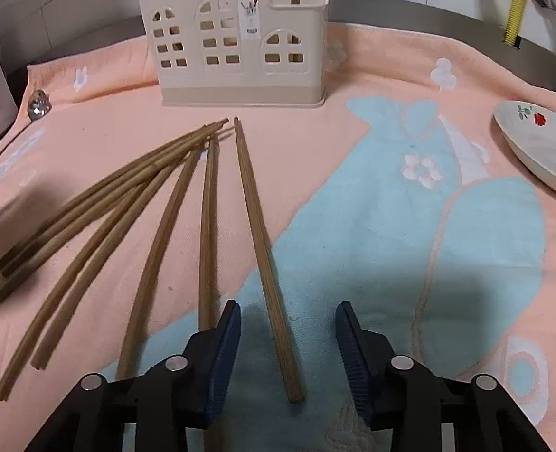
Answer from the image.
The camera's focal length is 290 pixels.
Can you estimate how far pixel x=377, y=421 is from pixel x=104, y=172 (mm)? 267
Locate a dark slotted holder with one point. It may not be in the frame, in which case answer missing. missing
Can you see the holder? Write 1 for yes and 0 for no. 1
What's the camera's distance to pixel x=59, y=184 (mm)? 225
